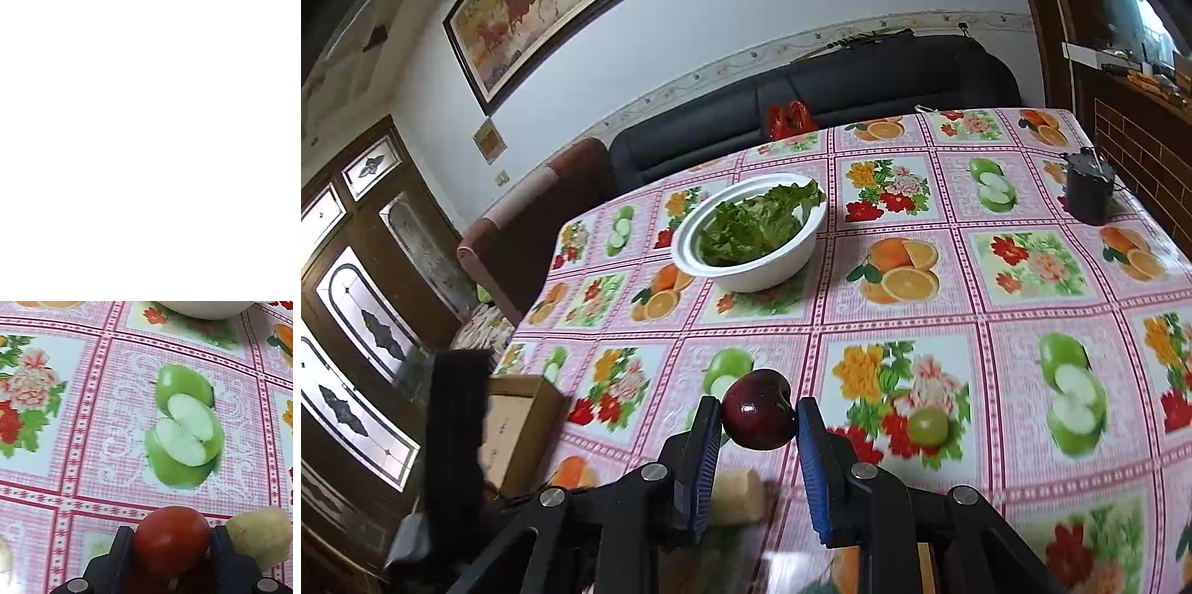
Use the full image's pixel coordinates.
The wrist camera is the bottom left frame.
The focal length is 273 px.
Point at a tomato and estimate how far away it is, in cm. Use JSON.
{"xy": [171, 538], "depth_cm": 10.6}
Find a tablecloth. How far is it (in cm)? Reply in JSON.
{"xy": [97, 421], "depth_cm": 14.8}
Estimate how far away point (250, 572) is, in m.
0.086
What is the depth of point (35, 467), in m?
0.127
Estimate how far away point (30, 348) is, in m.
0.152
